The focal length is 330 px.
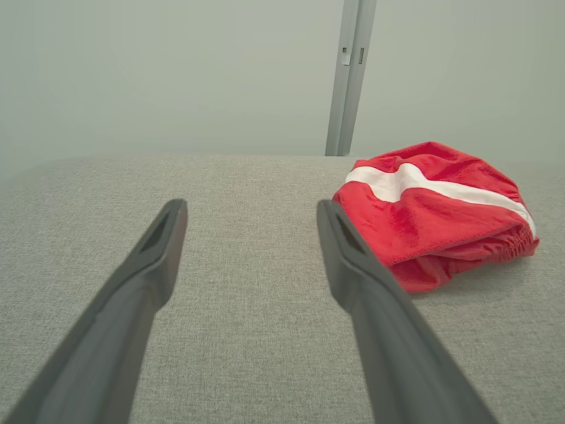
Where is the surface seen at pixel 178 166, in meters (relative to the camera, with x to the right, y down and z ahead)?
(-0.150, -0.067, 0.458)

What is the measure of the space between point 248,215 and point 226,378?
174mm

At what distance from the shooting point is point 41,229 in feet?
1.031

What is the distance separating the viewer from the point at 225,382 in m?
0.212

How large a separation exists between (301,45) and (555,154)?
2.436ft

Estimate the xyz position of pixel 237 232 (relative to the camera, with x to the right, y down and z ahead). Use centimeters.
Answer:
(-4.4, 2.0, 32.7)

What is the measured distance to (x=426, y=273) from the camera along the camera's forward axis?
0.869ft

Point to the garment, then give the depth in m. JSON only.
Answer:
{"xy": [432, 212], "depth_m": 0.264}

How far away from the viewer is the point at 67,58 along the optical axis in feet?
2.209

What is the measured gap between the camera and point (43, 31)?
63.7 centimetres

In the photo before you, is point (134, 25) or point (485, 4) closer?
point (134, 25)

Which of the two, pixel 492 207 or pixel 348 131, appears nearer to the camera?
pixel 492 207

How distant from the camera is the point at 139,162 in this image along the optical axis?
464 millimetres

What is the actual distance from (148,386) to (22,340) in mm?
103

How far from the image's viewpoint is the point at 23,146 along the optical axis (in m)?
0.772

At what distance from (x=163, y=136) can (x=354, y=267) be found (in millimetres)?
805

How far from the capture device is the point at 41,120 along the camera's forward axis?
0.741 meters

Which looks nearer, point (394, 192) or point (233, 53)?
point (394, 192)
